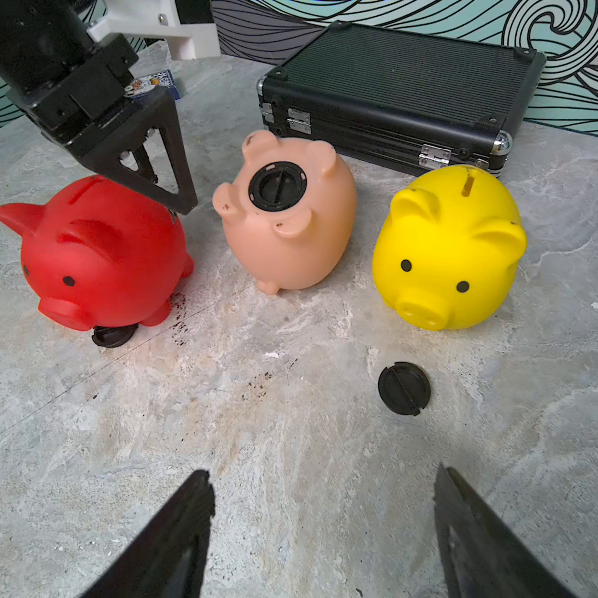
Question: How far off are the gripper fingertips from the peach pig near (294, 243)? Tell me briefly.
Answer: Approximately 167 mm.

Question: How far off is the loose plug near (404, 387) from the hand's fingertips? Tell me briefly.
Answer: Looks like 171 mm.

Question: how far to strafe and how far to raise or lower to aim at the red pig near (97, 248)
Answer in a sentence.
Answer: The offset is 151 mm to the left and 11 mm up.

